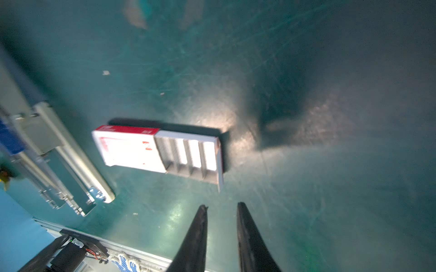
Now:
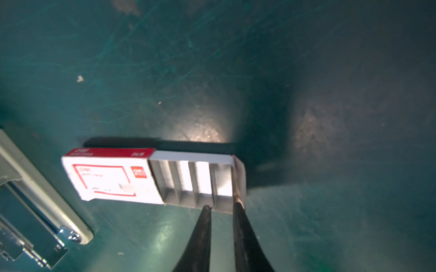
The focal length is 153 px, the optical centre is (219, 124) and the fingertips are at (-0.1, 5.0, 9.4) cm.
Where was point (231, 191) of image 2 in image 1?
[215, 166]
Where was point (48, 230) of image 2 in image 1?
[82, 188]
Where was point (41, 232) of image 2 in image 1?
[77, 188]
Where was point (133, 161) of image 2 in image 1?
[143, 137]
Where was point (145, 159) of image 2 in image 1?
[152, 136]
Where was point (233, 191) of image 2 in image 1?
[217, 166]
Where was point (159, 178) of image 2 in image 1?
[162, 152]
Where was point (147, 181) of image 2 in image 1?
[154, 153]
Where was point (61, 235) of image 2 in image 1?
[91, 193]
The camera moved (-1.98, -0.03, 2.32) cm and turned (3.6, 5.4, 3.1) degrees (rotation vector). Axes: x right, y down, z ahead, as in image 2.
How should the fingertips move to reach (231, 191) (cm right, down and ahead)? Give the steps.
Same point in image 1: (215, 166)
Lens distortion: small
With the camera's turn undone = (215, 166) rotated by (-3.6, -5.4, -3.1) degrees = (203, 177)
Parallax in x = 203 − 231 = -28 px
Pixels from centre = 203 − 219 = -16 px
Depth = (focal length × move right − pixels from centre × move ahead) / parallax = (153 × (-1.98) − (-16) × 2.32) / (-28) = (-302.94 − (-37.12)) / (-28) = -265.82 / (-28) = 9.5 cm
Right of the camera ≈ 0.7 cm
Down from the camera ≈ 3.9 cm
From the fingertips = (right, down, depth) − fingertips = (0.7, 3.9, 9.5) − (-0.1, 5.0, 9.4) = (0.8, -1.1, 0.1) cm
Is that point where the fingertips would close? maybe
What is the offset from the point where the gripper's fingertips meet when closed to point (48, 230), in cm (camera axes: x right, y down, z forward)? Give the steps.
Same point in image 1: (82, 188)
Lens distortion: small, but non-square pixels can throw off triangulation
Estimated depth ≈ 15.9 cm
Right of the camera ≈ -17.7 cm
Down from the camera ≈ 10.3 cm
From the fingertips = (right, down, depth) − fingertips = (-17.7, 10.3, 15.9) − (-0.1, 5.0, 9.4) = (-17.6, 5.3, 6.5) cm
Is that point where the fingertips would close? no
